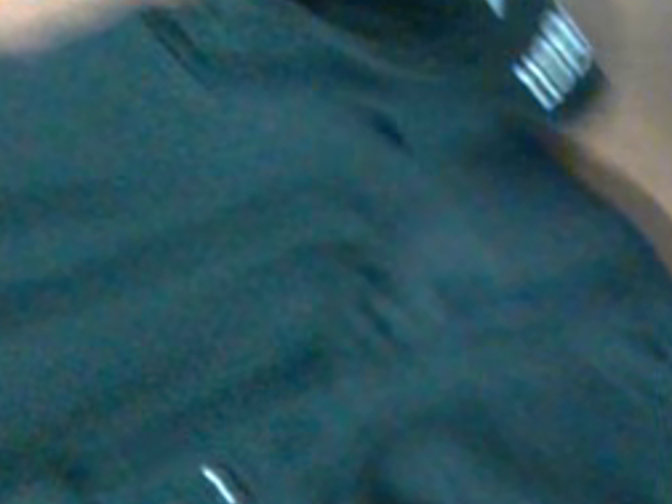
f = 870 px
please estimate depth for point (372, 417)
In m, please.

About 0.274 m.

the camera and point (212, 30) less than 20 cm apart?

Nope.

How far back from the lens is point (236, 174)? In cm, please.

It's about 29.7 cm away.

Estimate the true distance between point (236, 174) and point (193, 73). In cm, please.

~3.9 cm

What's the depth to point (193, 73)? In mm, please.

Looks like 307 mm.

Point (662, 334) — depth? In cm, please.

About 25.6 cm.

